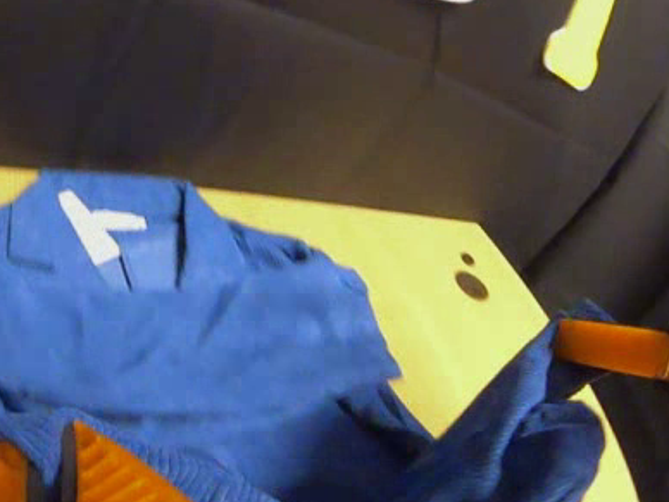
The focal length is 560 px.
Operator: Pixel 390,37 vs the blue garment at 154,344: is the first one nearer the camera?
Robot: No
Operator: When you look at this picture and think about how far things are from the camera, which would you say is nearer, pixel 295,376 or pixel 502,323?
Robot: Pixel 295,376
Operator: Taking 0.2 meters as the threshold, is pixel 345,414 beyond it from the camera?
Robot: Yes
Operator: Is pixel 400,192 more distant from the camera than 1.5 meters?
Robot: No
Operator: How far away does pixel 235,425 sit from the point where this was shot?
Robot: 0.378 meters
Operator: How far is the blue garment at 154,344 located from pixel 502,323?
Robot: 0.486 meters
